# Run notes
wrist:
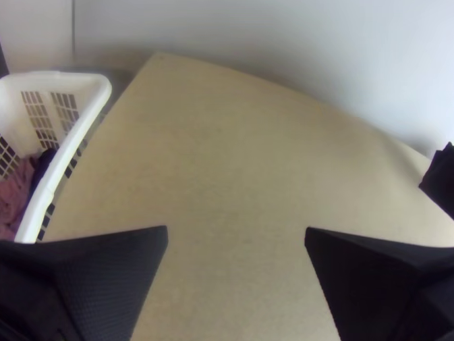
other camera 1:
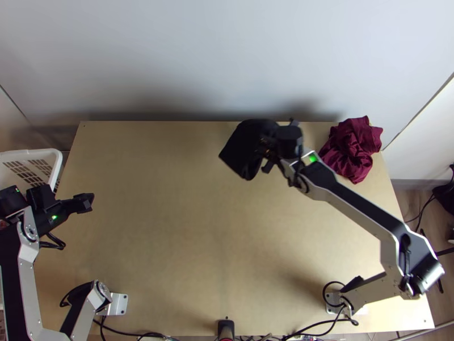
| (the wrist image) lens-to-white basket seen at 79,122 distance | 287mm |
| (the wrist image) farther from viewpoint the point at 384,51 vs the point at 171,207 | the point at 384,51 |
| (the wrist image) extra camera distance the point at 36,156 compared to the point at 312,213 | 154mm |
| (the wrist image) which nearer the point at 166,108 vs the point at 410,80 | the point at 166,108 |
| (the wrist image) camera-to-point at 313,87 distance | 597mm |
